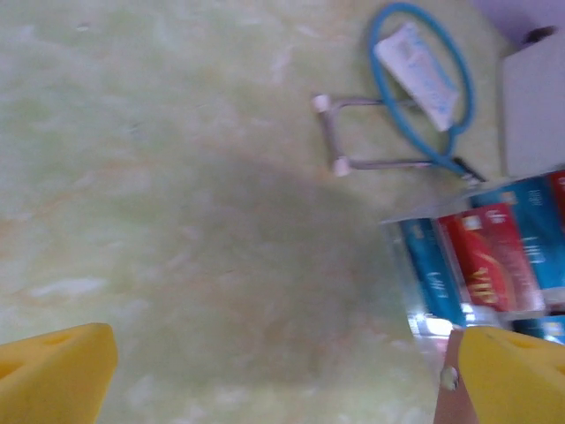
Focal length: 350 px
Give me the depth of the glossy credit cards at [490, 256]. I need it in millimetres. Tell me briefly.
That's 272 millimeters.
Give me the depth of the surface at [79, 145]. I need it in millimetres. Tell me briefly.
That's 179 millimeters.
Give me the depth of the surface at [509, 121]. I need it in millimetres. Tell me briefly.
That's 442 millimeters.
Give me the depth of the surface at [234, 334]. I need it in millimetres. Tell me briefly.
That's 205 millimeters.
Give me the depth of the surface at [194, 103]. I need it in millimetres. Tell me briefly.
That's 219 millimeters.
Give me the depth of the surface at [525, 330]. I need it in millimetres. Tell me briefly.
That's 278 millimeters.
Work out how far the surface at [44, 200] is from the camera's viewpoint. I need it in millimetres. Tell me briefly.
166 millimeters or so.
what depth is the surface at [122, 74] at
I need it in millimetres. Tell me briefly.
I'd estimate 198 millimeters.
